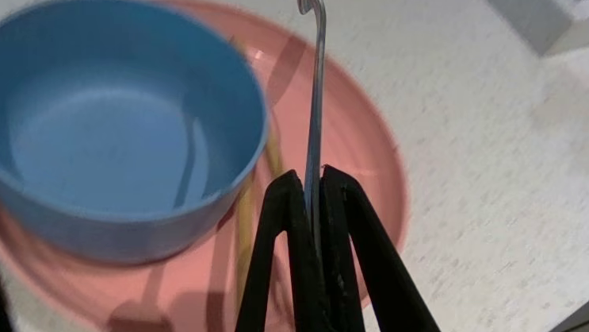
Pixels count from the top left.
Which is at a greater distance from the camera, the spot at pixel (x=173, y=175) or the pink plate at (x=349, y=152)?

The pink plate at (x=349, y=152)

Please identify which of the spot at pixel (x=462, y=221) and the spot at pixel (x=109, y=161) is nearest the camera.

The spot at pixel (x=109, y=161)

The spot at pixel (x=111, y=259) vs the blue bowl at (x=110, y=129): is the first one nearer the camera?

Yes

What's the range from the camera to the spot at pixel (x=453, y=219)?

11.4in

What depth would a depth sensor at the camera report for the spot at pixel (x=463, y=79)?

14.6in

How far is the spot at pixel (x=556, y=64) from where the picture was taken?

16.6in

